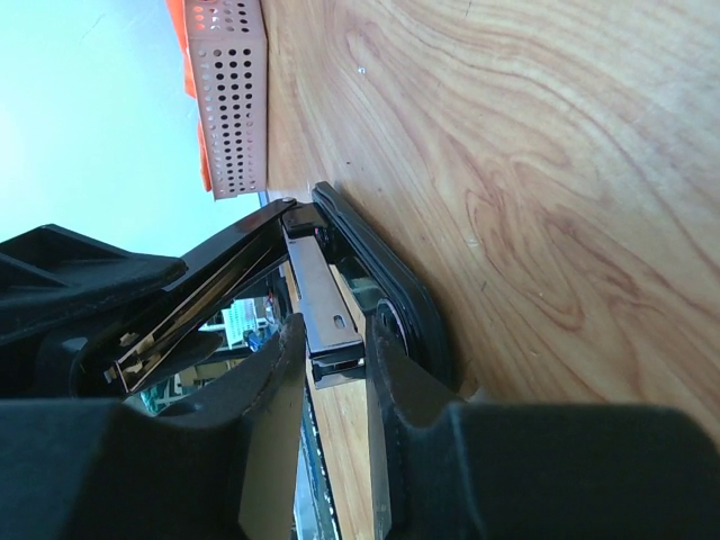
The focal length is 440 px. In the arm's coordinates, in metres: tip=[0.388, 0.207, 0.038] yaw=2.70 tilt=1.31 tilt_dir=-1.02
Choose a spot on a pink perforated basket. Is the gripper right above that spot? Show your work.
Pink perforated basket: pixel (226, 30)
Spot straight below the gripper: (337, 324)
Offset right in the picture ≈ -0.409 m
Offset up in the picture ≈ 0.166 m
Picture right, in the arm's axes = (cos(yaw), sin(yaw)) = (cos(2.70), sin(2.70)) = (-0.904, 0.427)
Picture up, in the arm's axes = (-sin(yaw), cos(yaw)) = (-0.427, -0.904)
Move = offset right · picture right + offset up · picture up = -0.409 · (-0.904, 0.427) + 0.166 · (-0.427, -0.904) = (0.299, -0.325) m
Goal = tip + move = (0.388, 0.207) + (0.299, -0.325) = (0.687, -0.118) m
Length of the move = √(0.299² + (-0.325)²) = 0.442 m
Lined up (within 0.02 m)? 0.442 ≥ 0.02, so no
